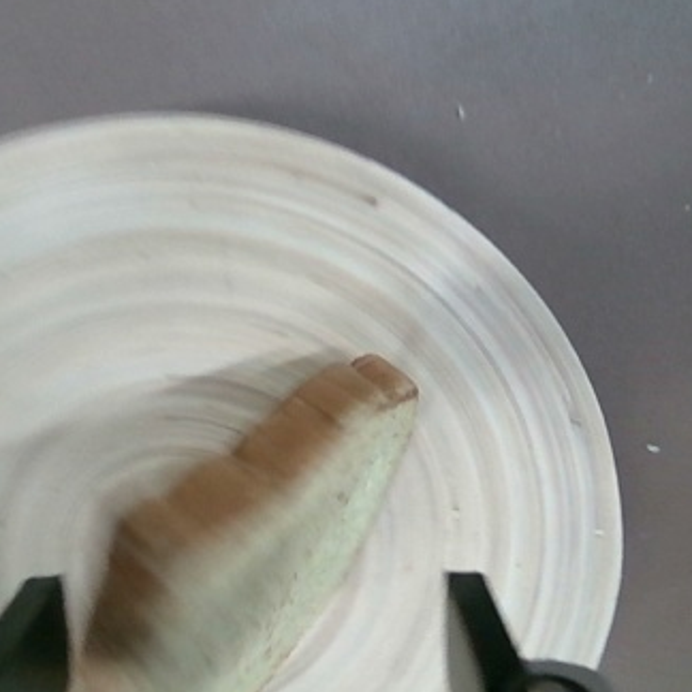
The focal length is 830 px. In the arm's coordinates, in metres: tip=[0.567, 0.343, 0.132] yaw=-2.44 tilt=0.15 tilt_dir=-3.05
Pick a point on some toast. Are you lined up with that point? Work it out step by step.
Toast: at (229, 590)
Where the gripper would land: (254, 589)
Gap right in the picture ≈ -0.005 m
Gap up in the picture ≈ 0.002 m
Picture right, in the arm's axes = (cos(yaw), sin(yaw)) = (cos(-2.44), sin(-2.44)) = (-0.764, -0.645)
Picture up, in the arm's axes = (-sin(yaw), cos(yaw)) = (0.645, -0.764)
Move = gap right · picture right + gap up · picture up = -0.005 · (-0.764, -0.645) + 0.002 · (0.645, -0.764) = (0.005, 0.002) m
Goal = tip + move = (0.567, 0.343) + (0.005, 0.002) = (0.572, 0.345) m
Length of the move = √(0.005² + 0.002²) = 0.005 m
Lined up (within 0.02 m)? 0.005 < 0.02, so yes
